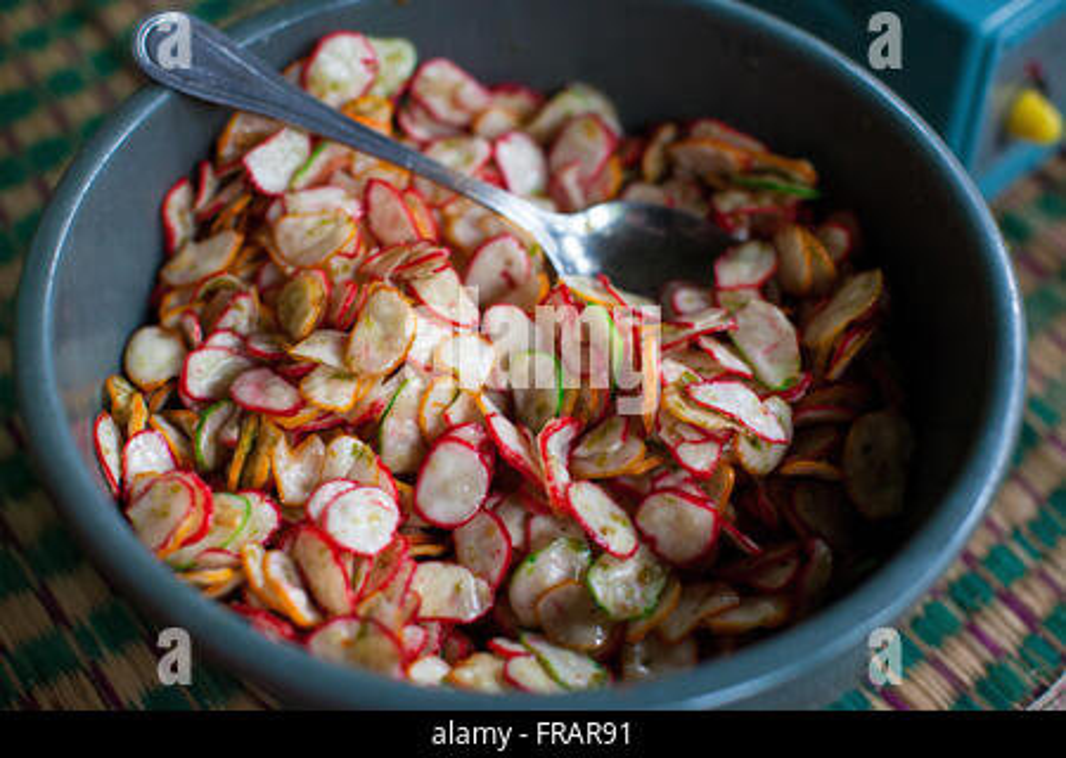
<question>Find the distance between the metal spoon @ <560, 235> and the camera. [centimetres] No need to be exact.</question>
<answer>Roughly 50 centimetres.</answer>
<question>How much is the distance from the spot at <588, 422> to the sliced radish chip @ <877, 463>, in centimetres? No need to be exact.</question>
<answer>About 8 centimetres.</answer>
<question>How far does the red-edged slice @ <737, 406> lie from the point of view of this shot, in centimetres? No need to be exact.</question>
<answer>Around 45 centimetres.</answer>
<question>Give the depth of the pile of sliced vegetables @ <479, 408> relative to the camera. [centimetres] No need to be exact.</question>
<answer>46 centimetres, roughly.</answer>
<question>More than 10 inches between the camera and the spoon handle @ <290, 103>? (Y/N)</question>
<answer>Y</answer>
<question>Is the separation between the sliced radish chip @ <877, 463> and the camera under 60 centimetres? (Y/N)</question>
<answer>Y</answer>
